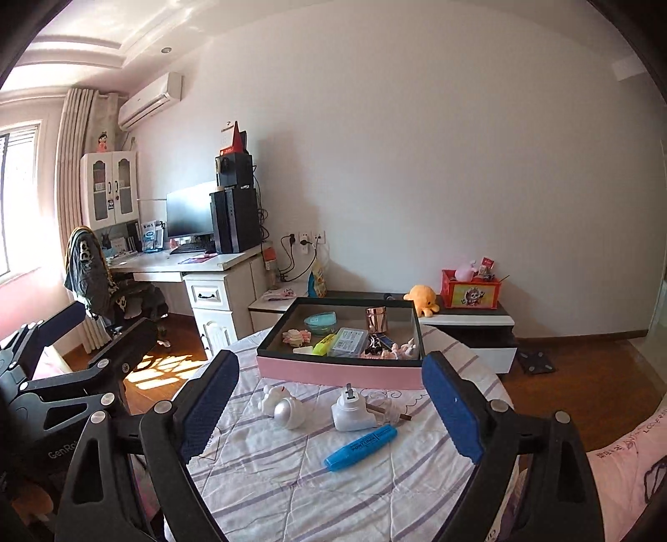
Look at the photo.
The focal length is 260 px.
distance camera the pink box
[mm] A rough figure will do. Format: JSON Answer: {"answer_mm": 396}
how far away is the round table located at (292,492) from the camera in this shot
[mm] A rough figure will do. Format: JSON Answer: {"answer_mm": 220}
what is distance of the spot at pixel (483,411) to the camera
[mm] A rough figure will do. Format: JSON Answer: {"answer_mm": 69}
